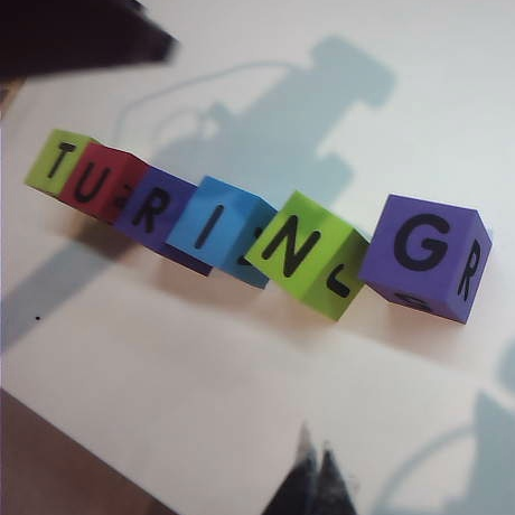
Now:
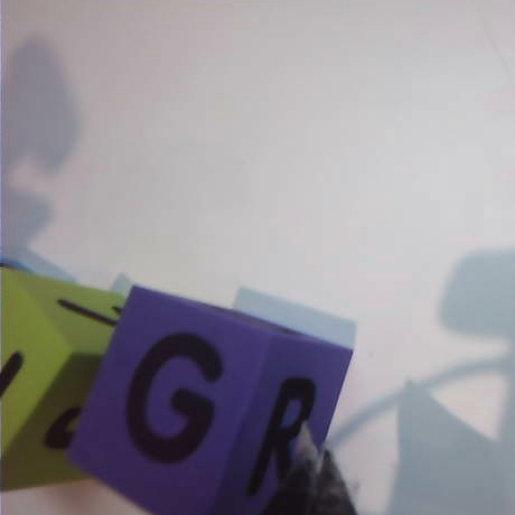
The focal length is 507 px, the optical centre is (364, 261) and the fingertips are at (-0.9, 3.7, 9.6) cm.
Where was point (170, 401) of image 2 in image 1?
[421, 244]
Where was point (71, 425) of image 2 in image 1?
[337, 276]
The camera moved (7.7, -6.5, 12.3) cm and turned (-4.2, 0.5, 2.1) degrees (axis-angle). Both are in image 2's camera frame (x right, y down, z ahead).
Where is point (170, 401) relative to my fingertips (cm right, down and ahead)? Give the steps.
In image 1: (421, 244)
Lens distortion: small
With the camera's turn undone = (421, 244) rotated by (4.2, -0.5, -2.1) degrees = (415, 205)
Shift in x = 415 - 170 = 245 px
Pixels from centre = 415 - 364 = 51 px
Depth = (focal length * move right - pixels from centre * move ahead) / shift = (507 * 7.7 - 51 * 12.3) / 245 = (3903.9 - 627.3) / 245 = 3276.6 / 245 = 13.4 cm
Right of the camera = (x - centre x) * depth / focal length = (170 - 364) * 13.4 / 507 = -5.1 cm
Down from the camera = (y - centre y) * depth / focal length = (401 - 261) * 13.4 / 507 = 3.7 cm
Offset = (right, down, depth) - fingertips = (-5.1, 3.7, 13.4) - (-0.9, 3.7, 9.6) = (-4.2, 0.0, 3.8) cm
Between the fingers? no
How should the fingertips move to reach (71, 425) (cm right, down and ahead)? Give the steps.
In image 1: (337, 276)
Lens distortion: small
With the camera's turn undone = (337, 276) rotated by (4.2, -0.5, -2.1) degrees = (332, 240)
Shift in x = 332 - 71 = 261 px
Pixels from centre = 332 - 364 = -32 px
Depth = (focal length * move right - pixels from centre * move ahead) / shift = (507 * 7.7 - (-32) * 12.3) / 261 = (3903.9 - (-393.6)) / 261 = 4297.5 / 261 = 16.5 cm
Right of the camera = (x - centre x) * depth / focal length = (71 - 364) * 16.5 / 507 = -9.5 cm
Down from the camera = (y - centre y) * depth / focal length = (425 - 261) * 16.5 / 507 = 5.3 cm
Offset = (right, down, depth) - fingertips = (-9.5, 5.3, 16.5) - (-0.9, 3.7, 9.6) = (-8.6, 1.6, 6.9) cm
Between the fingers? no
